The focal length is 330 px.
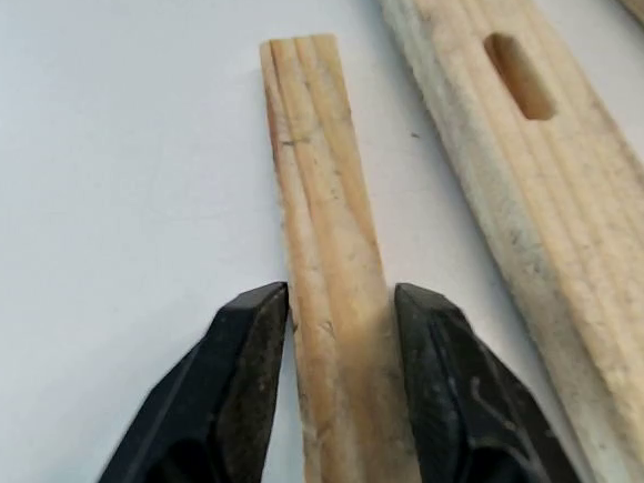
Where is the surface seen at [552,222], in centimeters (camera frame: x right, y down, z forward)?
(6.1, -0.5, 8.7)

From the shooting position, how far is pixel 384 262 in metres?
0.112

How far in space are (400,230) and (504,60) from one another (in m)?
0.068

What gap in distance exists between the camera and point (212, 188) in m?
0.122

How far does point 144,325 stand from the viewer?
10.5 cm

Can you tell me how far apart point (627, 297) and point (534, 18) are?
9.6 centimetres

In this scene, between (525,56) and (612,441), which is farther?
(525,56)

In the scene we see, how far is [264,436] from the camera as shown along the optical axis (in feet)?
0.229

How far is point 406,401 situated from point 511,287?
4.7cm

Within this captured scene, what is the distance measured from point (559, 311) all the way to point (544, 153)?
0.147ft

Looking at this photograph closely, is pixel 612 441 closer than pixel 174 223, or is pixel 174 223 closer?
pixel 612 441

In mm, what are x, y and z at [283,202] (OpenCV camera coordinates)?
(-11, -11, 101)

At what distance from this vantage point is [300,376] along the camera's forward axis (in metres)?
0.084

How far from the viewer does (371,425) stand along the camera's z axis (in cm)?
7.8

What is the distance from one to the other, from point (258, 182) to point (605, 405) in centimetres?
11.7

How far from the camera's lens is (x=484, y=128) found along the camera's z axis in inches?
3.95

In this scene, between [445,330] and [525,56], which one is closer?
[445,330]

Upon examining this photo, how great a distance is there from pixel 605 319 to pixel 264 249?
0.096m

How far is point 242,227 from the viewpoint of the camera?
118 millimetres

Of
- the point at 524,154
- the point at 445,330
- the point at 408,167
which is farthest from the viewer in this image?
the point at 408,167

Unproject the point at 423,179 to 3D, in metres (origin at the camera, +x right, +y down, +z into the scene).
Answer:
(0.036, -0.022, 0.120)

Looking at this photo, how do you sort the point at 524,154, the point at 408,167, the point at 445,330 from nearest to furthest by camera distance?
the point at 445,330
the point at 524,154
the point at 408,167

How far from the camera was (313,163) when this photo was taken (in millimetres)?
105
